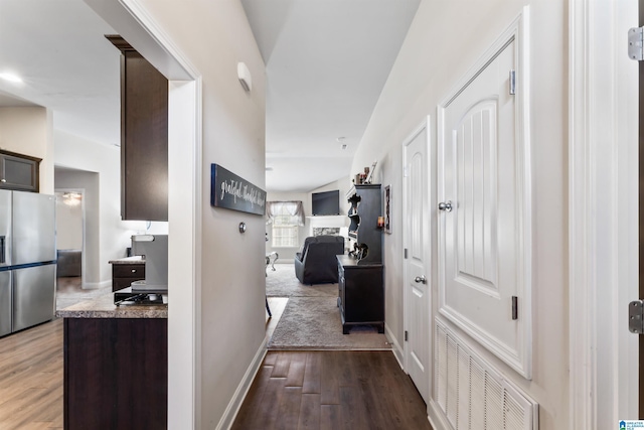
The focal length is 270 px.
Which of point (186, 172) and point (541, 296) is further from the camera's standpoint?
point (186, 172)

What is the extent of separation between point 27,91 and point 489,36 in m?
4.73

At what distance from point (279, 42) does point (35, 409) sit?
344cm

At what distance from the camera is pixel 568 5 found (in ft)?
2.54

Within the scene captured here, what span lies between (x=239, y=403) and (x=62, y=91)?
3975mm

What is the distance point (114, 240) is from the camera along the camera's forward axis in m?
5.50

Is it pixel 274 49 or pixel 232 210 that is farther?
pixel 274 49

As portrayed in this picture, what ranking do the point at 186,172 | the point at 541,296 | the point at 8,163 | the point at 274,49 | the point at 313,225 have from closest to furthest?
the point at 541,296 → the point at 186,172 → the point at 274,49 → the point at 8,163 → the point at 313,225

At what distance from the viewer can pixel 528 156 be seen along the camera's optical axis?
91cm

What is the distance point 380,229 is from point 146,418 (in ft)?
8.58

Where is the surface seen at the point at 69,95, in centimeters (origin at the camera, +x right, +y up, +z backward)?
(-310, 147, -327)

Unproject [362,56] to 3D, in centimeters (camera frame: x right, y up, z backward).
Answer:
(41, 159, -267)

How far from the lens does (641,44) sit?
689mm

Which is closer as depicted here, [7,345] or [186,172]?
[186,172]

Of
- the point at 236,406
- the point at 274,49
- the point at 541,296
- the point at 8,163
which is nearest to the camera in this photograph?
the point at 541,296

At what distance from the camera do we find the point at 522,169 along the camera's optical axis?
929 millimetres

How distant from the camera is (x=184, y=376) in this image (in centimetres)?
126

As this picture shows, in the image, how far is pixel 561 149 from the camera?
80 centimetres

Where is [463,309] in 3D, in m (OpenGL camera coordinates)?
(0.71, -0.47, -1.33)

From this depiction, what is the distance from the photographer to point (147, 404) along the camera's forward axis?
1.37 metres

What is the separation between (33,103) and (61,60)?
1.62 m

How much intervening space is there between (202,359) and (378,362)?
177cm

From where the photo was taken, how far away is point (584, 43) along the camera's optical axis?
723 mm
